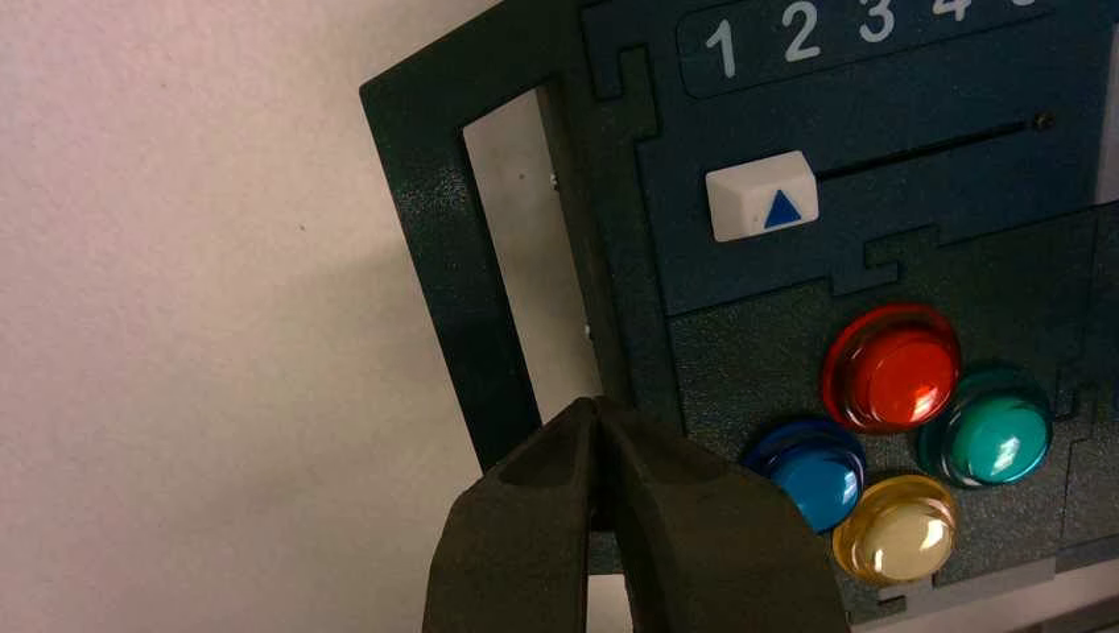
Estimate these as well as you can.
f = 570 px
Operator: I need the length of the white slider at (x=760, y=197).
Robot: 2.0 centimeters
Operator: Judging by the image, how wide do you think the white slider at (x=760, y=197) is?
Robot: 1.4 centimeters
